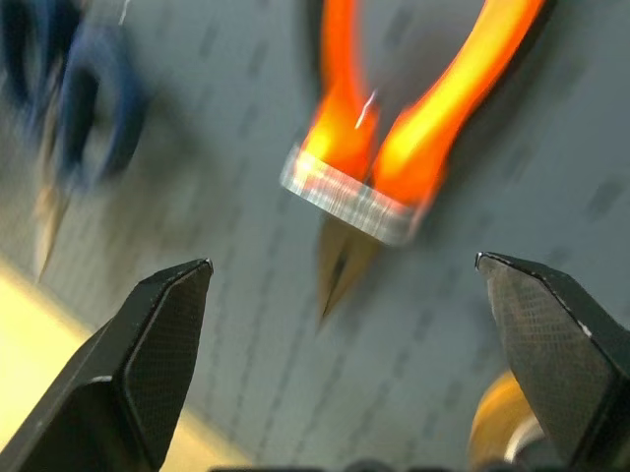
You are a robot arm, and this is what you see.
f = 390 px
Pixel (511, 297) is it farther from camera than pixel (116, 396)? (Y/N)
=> Y.
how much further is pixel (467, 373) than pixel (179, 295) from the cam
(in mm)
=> 69 mm.
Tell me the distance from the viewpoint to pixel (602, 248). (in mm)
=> 113 mm.
